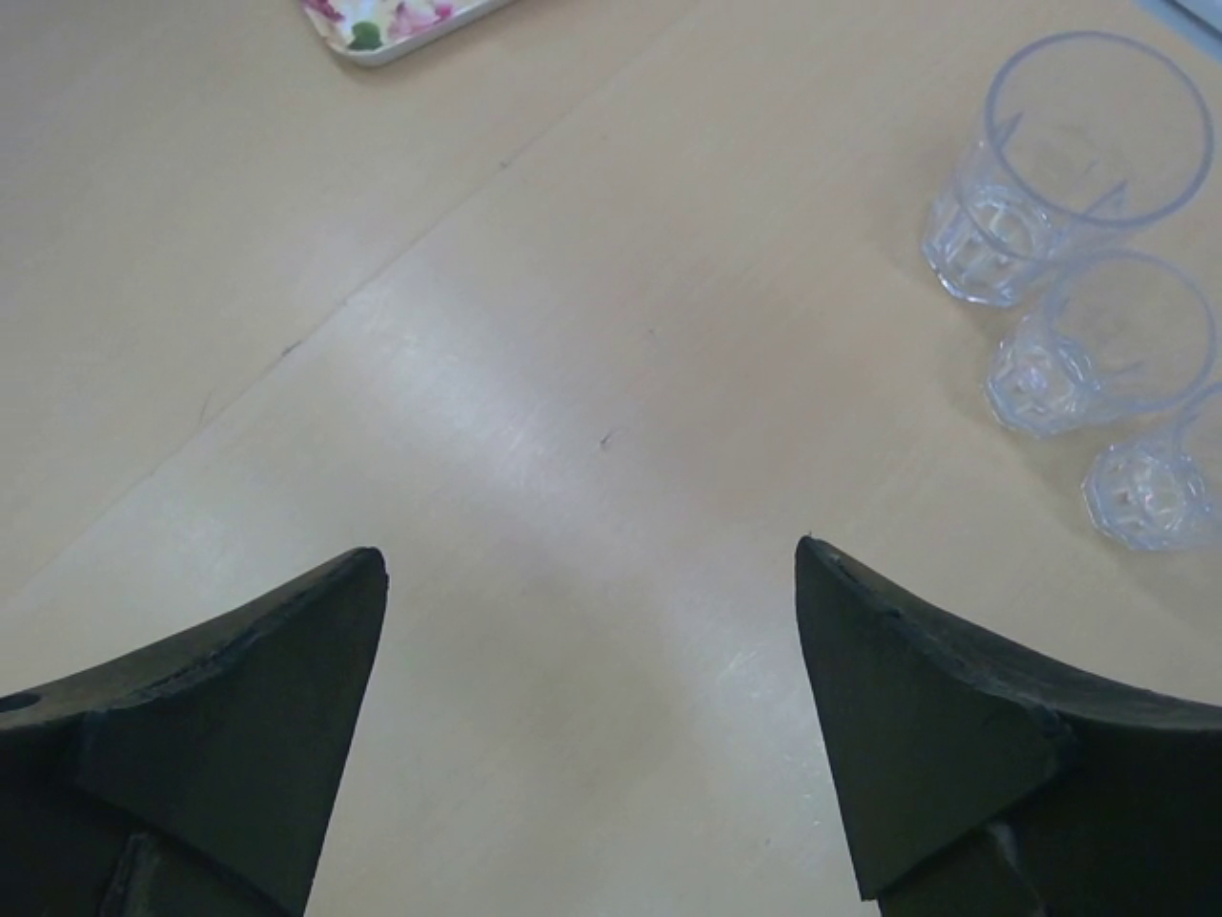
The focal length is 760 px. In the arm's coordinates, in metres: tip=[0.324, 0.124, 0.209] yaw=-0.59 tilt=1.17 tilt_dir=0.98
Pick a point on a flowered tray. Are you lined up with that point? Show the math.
Flowered tray: pixel (371, 33)
Going straight down, the gripper lands at: (605, 633)
Offset right in the picture ≈ -0.120 m
Offset up in the picture ≈ 0.309 m
Picture right, in the arm's axes = (cos(yaw), sin(yaw)) = (cos(-0.59), sin(-0.59)) = (0.831, -0.556)
Picture up, in the arm's axes = (-sin(yaw), cos(yaw)) = (0.556, 0.831)
Move = offset right × picture right + offset up × picture up = -0.120 × (0.831, -0.556) + 0.309 × (0.556, 0.831) = (0.072, 0.323) m
New position = tip + move = (0.324, 0.124) + (0.072, 0.323) = (0.396, 0.447) m
Length of the move = √(0.072² + 0.323²) = 0.331 m
Lined up (within 0.02 m)? 0.331 ≥ 0.02, so no
